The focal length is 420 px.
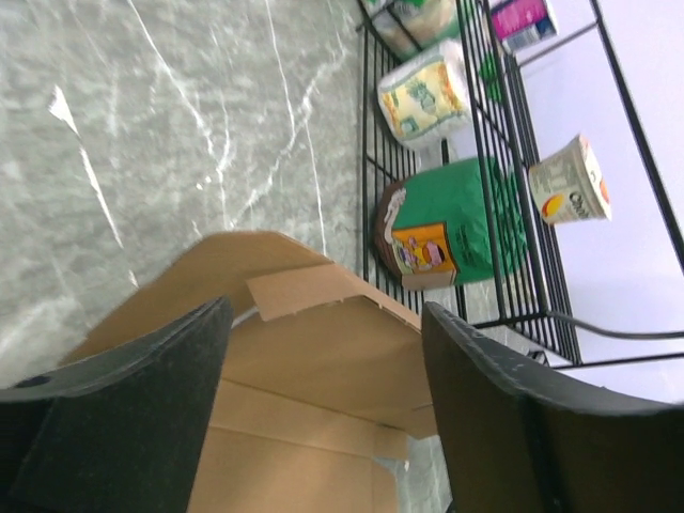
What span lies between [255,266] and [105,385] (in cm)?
10.3

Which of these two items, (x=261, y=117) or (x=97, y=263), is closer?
(x=97, y=263)

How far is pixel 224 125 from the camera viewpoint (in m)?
0.331

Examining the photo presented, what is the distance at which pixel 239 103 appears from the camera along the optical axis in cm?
35.0

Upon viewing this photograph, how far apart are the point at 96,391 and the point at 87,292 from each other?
182 mm

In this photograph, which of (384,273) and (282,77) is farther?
(384,273)

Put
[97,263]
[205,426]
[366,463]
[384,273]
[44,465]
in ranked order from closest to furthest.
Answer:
1. [44,465]
2. [205,426]
3. [97,263]
4. [366,463]
5. [384,273]

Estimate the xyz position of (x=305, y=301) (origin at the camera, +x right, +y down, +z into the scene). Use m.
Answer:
(-0.014, 0.017, 0.169)

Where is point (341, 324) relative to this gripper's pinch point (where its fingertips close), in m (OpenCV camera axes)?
(0.006, 0.016, 0.067)

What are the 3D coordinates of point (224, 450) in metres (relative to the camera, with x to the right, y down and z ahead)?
(-0.072, 0.119, 0.258)

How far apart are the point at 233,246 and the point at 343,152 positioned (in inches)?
12.03

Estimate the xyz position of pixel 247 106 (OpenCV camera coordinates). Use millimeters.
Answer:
(-79, -130, 355)

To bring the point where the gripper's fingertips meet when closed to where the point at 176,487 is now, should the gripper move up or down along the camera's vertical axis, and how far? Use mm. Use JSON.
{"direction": "down", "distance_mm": 39}

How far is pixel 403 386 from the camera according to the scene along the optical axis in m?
0.292

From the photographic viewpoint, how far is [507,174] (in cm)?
38.9

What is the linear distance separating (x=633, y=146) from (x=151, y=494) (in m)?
0.737

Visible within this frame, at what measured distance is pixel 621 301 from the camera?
2.195ft

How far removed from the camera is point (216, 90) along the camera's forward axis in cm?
33.4

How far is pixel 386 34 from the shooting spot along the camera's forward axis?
560 millimetres

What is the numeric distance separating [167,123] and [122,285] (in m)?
0.122

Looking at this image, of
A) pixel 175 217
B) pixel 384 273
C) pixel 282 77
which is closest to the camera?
pixel 175 217

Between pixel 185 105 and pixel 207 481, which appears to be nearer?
pixel 207 481

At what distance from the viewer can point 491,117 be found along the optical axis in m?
0.401

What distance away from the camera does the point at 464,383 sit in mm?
95

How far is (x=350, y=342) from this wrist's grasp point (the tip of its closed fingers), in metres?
0.090

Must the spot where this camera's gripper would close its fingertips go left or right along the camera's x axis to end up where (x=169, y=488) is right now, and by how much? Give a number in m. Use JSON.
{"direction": "left", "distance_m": 0.035}

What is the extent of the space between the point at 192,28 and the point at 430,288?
31.2cm
